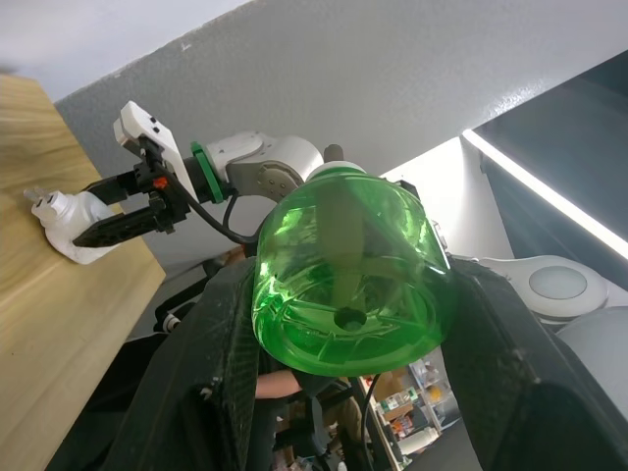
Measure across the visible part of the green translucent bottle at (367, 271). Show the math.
Real size ≈ 3.9 cm
Edge pixels: (256, 271), (449, 271)
Size in the image = 449 − 256 = 193 px
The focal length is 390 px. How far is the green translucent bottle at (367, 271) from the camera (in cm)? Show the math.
Depth = focal length × real size ÷ size in the image = 390 × 3.9 ÷ 193 = 7.9 cm
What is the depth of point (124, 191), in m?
0.384
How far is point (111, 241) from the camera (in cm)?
37.0
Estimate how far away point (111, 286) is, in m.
0.418
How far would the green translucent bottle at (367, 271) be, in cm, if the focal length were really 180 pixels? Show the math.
Depth = focal length × real size ÷ size in the image = 180 × 3.9 ÷ 193 = 3.6 cm
